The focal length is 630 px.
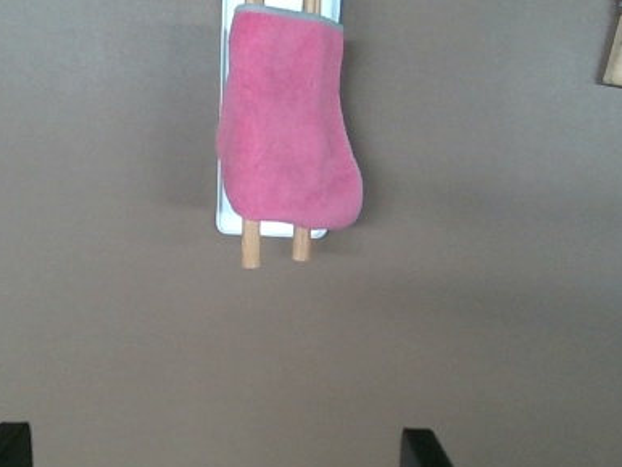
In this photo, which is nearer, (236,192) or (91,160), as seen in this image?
(236,192)

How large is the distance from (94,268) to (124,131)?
0.142 meters

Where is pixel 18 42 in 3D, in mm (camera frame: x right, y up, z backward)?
(-277, 181, -566)

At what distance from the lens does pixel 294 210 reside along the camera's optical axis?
0.484 m

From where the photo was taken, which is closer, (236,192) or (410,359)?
(236,192)

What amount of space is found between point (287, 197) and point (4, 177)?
30.8 cm

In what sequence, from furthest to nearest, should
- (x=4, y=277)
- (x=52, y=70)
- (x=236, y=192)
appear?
(x=4, y=277), (x=52, y=70), (x=236, y=192)

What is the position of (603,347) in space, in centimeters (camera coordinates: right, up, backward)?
(28.9, -11.3, -64.6)

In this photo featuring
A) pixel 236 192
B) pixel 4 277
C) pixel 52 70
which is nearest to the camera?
pixel 236 192

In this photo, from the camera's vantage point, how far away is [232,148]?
468 mm

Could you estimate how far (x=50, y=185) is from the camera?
59.5 cm

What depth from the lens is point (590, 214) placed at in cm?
61.8

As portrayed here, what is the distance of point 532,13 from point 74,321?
530 mm

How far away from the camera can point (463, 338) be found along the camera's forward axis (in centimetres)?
64.0

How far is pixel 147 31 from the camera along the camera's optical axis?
569mm

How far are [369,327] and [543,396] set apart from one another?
19.2 cm

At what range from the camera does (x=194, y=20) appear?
56.9cm

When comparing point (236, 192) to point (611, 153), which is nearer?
point (236, 192)

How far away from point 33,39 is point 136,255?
0.748 feet

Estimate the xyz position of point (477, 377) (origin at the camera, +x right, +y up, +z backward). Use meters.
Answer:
(0.167, -0.146, -0.649)

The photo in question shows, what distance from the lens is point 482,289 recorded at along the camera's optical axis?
630 mm

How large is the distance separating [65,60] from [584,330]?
1.870 feet

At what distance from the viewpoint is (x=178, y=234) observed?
24.00 inches
